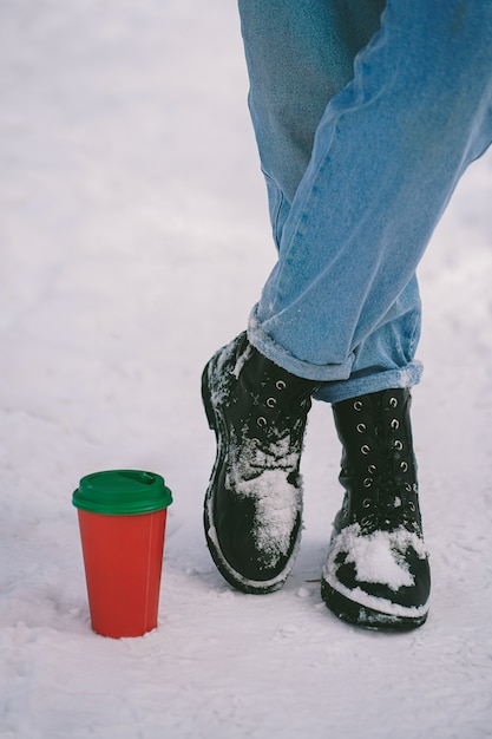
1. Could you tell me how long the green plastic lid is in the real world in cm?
9 centimetres
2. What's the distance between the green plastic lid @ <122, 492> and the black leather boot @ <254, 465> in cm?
18 centimetres
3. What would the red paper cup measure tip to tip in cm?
15 centimetres
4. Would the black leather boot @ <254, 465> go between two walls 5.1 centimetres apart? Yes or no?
no
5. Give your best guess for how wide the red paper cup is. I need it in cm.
7 centimetres
